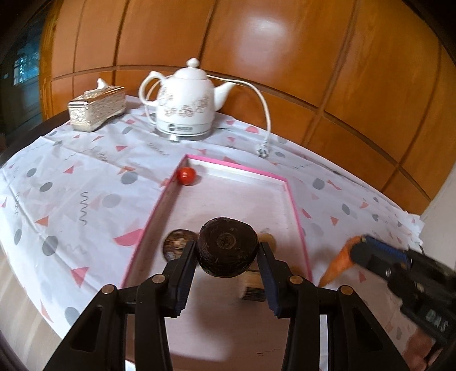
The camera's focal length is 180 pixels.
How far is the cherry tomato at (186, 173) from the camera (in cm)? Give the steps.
Actual span: about 2.8 cm
Opposite edges: (186, 167), (186, 185)
Span in the image = 185 - 167 = 18 px
Depth = focal length * actual span / span in the image = 180 * 2.8 / 18 = 28.0 cm
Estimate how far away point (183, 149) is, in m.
0.34
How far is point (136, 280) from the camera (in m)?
0.15
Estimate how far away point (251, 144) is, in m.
0.45
